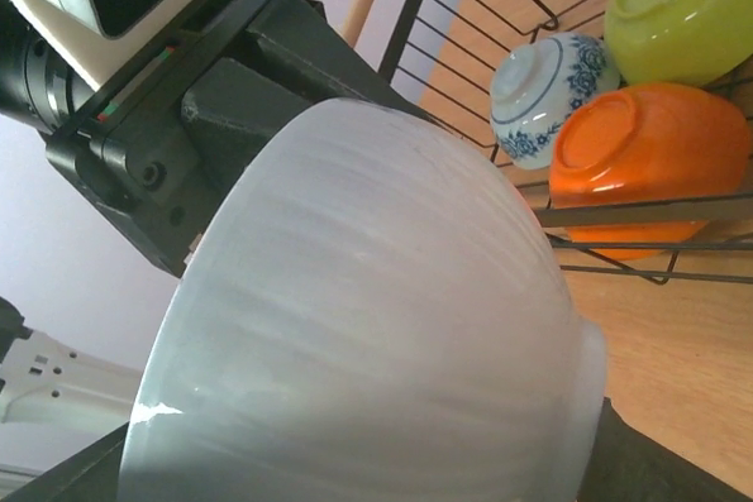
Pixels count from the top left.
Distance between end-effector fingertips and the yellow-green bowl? roughly 32cm
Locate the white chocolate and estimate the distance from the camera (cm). I can't tell, because I don't see any white chocolate.
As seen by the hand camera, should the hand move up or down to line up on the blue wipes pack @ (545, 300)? There isn't a blue wipes pack in this view.
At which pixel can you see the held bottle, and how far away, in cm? The camera can't see the held bottle from here.
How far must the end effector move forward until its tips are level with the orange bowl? roughly 19cm
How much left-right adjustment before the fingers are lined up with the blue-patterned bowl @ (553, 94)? right: 14cm
